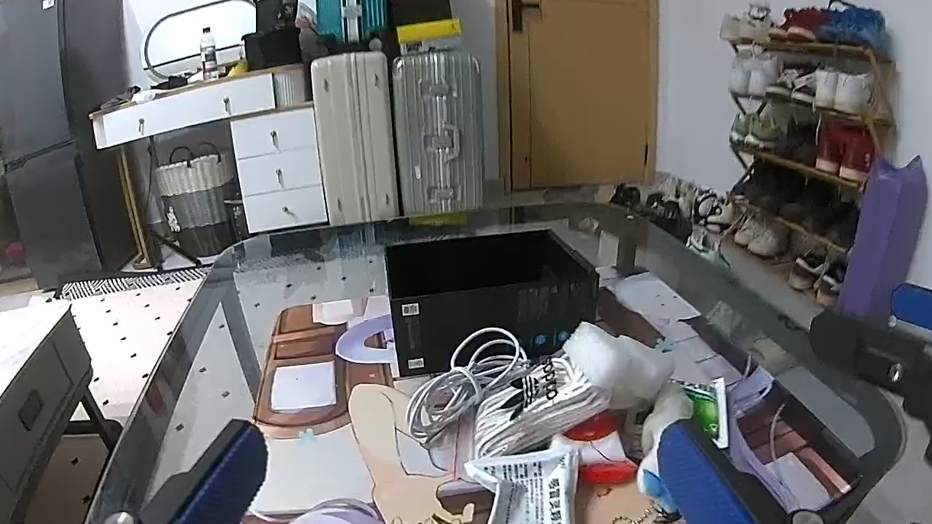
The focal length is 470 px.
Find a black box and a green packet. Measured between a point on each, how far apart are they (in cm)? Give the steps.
Black box: at (535, 297), depth ≈ 37.8 cm
Green packet: at (710, 404), depth ≈ 31.6 cm
Gap across the image ≈ 15.3 cm
Depth gap = 37.8 − 31.6 = 6.2 cm
Distance = √(gap across the image² + depth gap²) = √(15.3² + 6.2²) = 16.5 cm
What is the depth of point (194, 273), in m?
1.70
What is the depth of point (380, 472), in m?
0.29
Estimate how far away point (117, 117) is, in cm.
143.2
